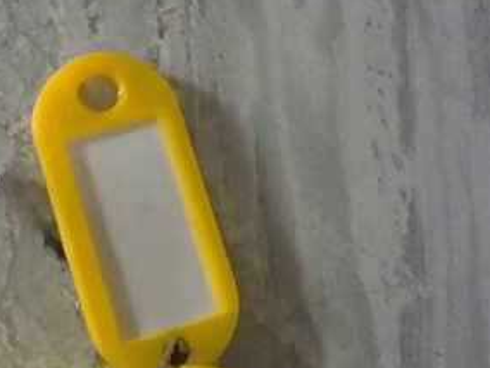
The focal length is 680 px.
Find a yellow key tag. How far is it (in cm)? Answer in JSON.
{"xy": [113, 145], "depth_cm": 9.9}
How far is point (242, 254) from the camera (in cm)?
10.2
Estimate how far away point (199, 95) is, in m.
0.106
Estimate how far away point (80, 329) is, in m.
0.097
